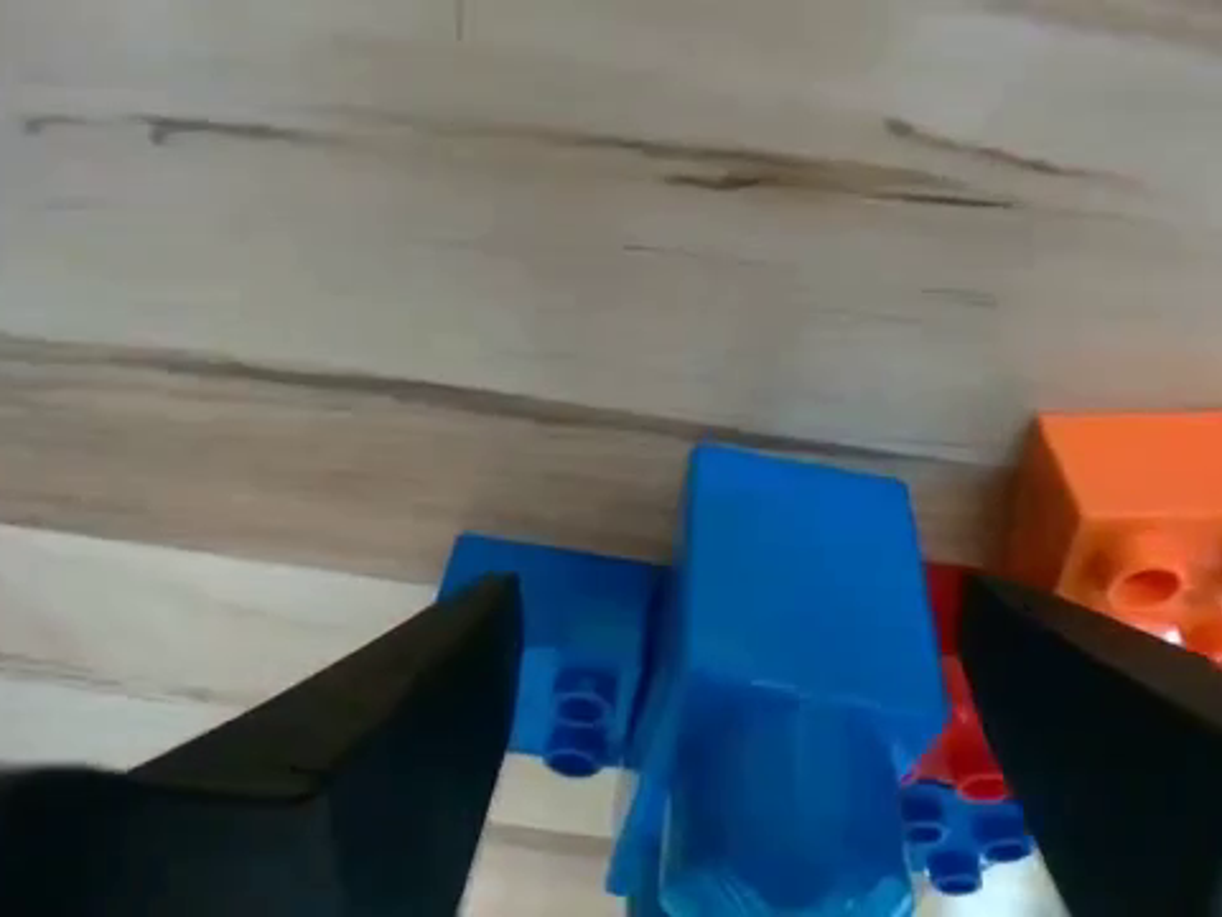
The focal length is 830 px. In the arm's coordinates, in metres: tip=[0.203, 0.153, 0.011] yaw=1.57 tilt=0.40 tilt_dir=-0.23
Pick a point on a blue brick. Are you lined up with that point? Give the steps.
Blue brick: at (790, 635)
Going straight down, the gripper lands at: (752, 601)
Offset right in the image: about 0.004 m
Offset up in the image: about 0.008 m (measured in the arm's xy plane; from this camera angle, the point appears below the landing spot)
Image right, in the arm's axes = (cos(yaw), sin(yaw)) = (cos(1.57), sin(1.57)) = (0.001, 1.000)
Image up, in the arm's axes = (-sin(yaw), cos(yaw)) = (-1.000, 0.001)
Move = offset right * image right + offset up * image up = 0.004 * (0.001, 1.000) + 0.008 * (-1.000, 0.001) = (-0.008, 0.004) m
Target = tip + move = (0.203, 0.153) + (-0.008, 0.004) = (0.195, 0.157) m
Length of the move = sqrt((-0.008)^2 + 0.004^2) = 0.009 m
Lined up (within 0.02 m)? 0.009 < 0.02, so yes
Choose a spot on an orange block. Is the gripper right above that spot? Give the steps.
Orange block: at (1187, 541)
Going straight down, the gripper lands at: (752, 601)
Offset right in the image: about 0.052 m
Offset up in the image: about 0.012 m
Image right, in the arm's axes = (cos(yaw), sin(yaw)) = (cos(1.57), sin(1.57)) = (0.001, 1.000)
Image up, in the arm's axes = (-sin(yaw), cos(yaw)) = (-1.000, 0.001)
Move = offset right * image right + offset up * image up = 0.052 * (0.001, 1.000) + 0.012 * (-1.000, 0.001) = (-0.012, 0.052) m
Target = tip + move = (0.203, 0.153) + (-0.012, 0.052) = (0.191, 0.205) m
Length of the move = sqrt((-0.012)^2 + 0.052^2) = 0.053 m
Lined up (within 0.02 m)? 0.053 >= 0.02, so no
